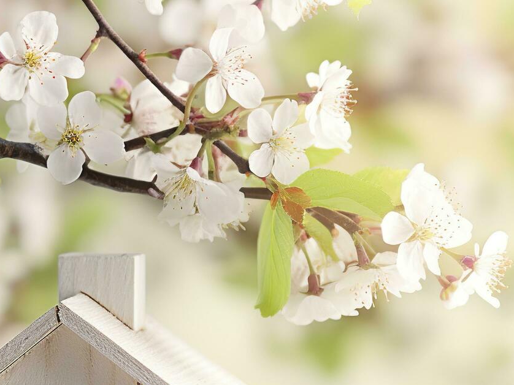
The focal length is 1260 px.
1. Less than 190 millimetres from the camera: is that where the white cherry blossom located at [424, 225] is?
No
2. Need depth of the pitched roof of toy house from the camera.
It's 355 millimetres away.
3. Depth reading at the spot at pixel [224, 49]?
I'd estimate 344 millimetres.
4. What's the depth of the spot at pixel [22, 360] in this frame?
The camera is 364 millimetres from the spot at pixel [22, 360].
